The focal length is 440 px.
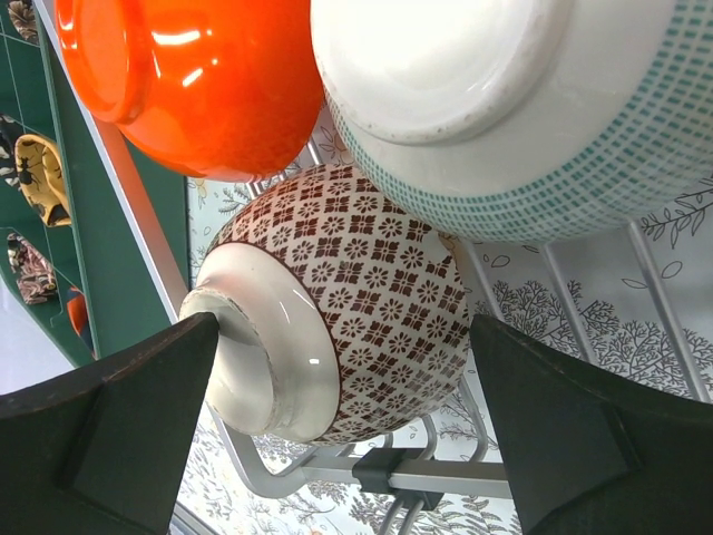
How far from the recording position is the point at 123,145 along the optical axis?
7.31 inches

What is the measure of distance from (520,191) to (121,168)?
0.163m

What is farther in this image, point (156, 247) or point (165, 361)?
point (156, 247)

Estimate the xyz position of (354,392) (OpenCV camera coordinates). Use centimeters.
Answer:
(0.2, 3.6, 12.8)

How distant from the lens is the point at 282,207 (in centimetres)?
13.9

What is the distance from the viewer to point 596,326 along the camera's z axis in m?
0.167

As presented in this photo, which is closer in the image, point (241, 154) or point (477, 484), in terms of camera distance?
point (477, 484)

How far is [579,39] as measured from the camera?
6.8 centimetres

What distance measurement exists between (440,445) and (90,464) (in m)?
0.196

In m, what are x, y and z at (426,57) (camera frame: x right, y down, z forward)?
(0.014, -0.037, 0.075)

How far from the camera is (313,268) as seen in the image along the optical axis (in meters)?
0.126

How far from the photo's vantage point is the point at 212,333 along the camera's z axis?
0.143 meters

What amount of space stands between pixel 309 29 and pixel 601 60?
0.106m

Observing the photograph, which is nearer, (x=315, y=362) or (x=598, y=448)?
(x=598, y=448)

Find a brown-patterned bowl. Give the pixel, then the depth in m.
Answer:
[357, 280], 0.126 m

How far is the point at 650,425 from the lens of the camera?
0.062 meters

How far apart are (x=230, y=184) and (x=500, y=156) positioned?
0.237 m

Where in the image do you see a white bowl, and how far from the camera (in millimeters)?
(524, 112), 77 millimeters

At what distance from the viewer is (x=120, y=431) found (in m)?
0.089
